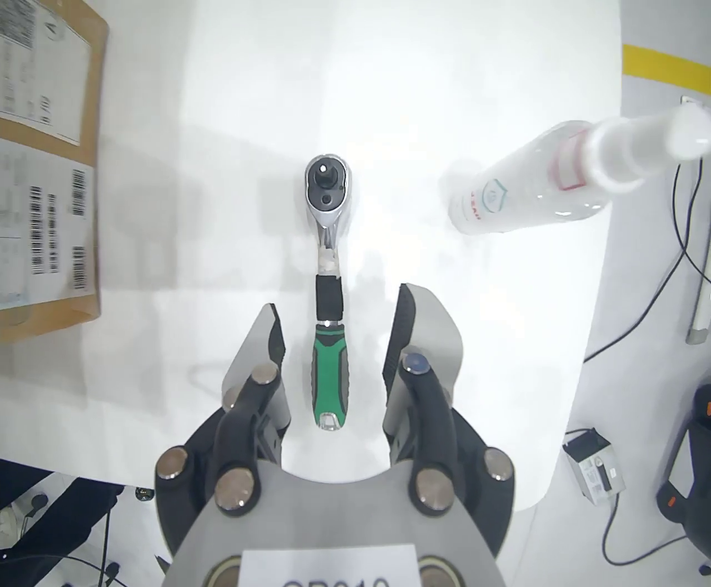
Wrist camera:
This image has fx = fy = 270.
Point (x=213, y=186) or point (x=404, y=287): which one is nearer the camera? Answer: point (x=404, y=287)
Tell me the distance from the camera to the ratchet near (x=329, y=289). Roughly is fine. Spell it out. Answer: eight inches
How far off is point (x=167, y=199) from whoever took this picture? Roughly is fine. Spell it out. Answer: eight inches
